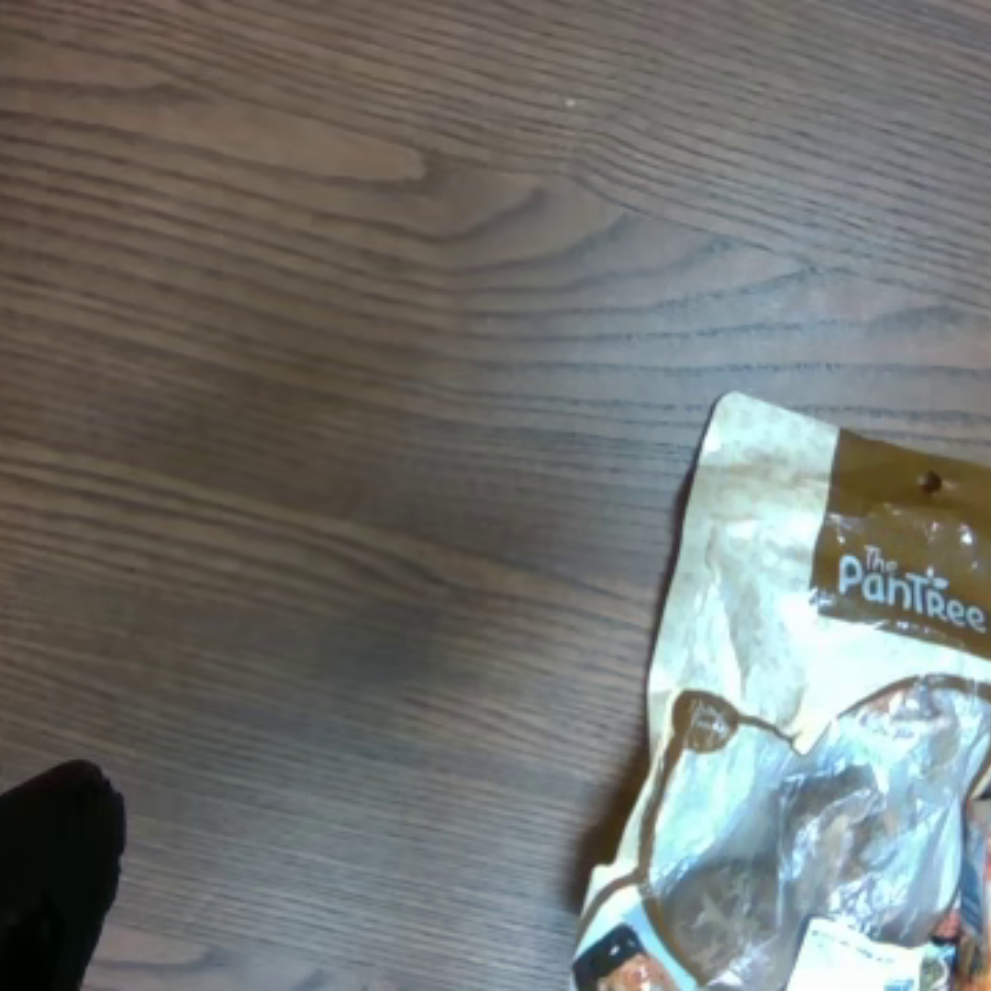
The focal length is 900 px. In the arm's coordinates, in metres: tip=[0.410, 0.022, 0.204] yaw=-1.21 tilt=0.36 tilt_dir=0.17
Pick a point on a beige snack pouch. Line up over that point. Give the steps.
Beige snack pouch: pixel (896, 587)
Spot straight below the gripper: (529, 534)
Error right in the picture ≈ 0.118 m
Error up in the picture ≈ -0.013 m
Picture right, in the arm's axes = (cos(yaw), sin(yaw)) = (cos(-1.21), sin(-1.21)) = (0.353, -0.936)
Picture up, in the arm's axes = (-sin(yaw), cos(yaw)) = (0.936, 0.353)
Move = error right · picture right + error up · picture up = 0.118 · (0.353, -0.936) + (-0.013) · (0.936, 0.353) = (0.029, -0.115) m
New position = tip + move = (0.410, 0.022) + (0.029, -0.115) = (0.439, -0.093) m
Distance to move = √(0.029² + (-0.115)²) = 0.119 m
Lined up before moving (within 0.02 m)? 0.119 ≥ 0.02, so no
